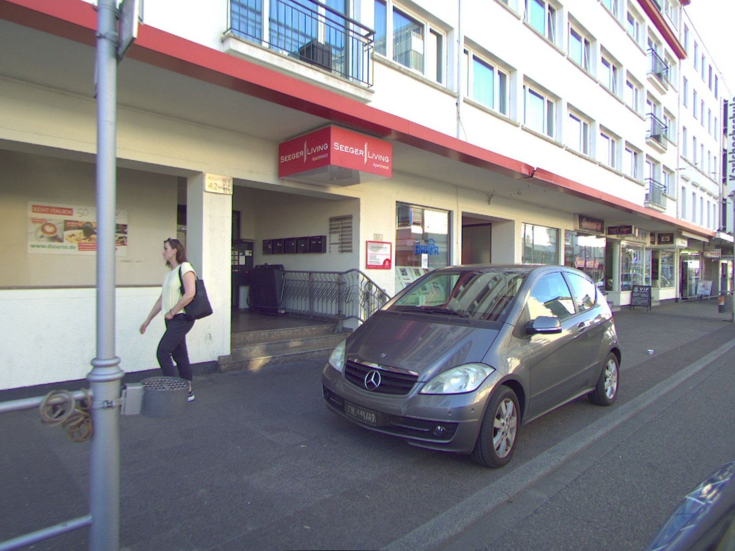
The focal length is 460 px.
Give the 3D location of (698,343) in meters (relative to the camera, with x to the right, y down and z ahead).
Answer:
(7.07, 1.40, 10.39)

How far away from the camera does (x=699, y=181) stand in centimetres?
2899

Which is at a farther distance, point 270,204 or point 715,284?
point 715,284

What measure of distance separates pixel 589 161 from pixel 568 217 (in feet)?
8.61

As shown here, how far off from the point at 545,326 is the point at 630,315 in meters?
14.4

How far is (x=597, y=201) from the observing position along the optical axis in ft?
45.1

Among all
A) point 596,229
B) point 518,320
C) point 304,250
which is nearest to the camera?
point 518,320

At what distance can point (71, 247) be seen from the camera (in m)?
6.63

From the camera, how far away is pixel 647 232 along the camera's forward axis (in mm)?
20925

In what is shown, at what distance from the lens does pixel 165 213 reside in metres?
7.66

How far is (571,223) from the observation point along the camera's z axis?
600 inches

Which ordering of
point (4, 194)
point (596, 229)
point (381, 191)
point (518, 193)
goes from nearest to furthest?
1. point (4, 194)
2. point (381, 191)
3. point (518, 193)
4. point (596, 229)

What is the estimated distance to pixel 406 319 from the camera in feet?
14.1

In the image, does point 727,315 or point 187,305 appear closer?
point 187,305

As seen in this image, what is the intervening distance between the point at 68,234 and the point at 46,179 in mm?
812

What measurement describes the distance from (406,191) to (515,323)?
5.65 m

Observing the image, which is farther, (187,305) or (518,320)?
(187,305)

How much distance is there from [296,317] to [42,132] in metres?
5.51

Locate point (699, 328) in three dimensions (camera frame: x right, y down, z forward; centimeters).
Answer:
(903, 139, 1319)

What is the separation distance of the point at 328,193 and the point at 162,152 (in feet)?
9.91

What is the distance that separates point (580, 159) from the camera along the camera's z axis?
15662 millimetres

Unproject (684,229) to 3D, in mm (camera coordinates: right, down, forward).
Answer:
(14023, -1983, 21400)

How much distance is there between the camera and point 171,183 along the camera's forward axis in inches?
304
